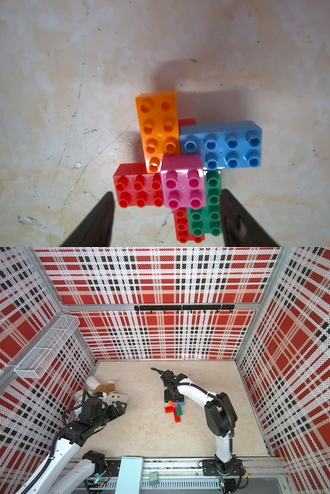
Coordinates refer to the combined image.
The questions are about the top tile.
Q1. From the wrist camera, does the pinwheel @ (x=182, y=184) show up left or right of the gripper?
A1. right

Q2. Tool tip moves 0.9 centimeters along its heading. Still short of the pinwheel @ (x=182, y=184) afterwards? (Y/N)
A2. Y.

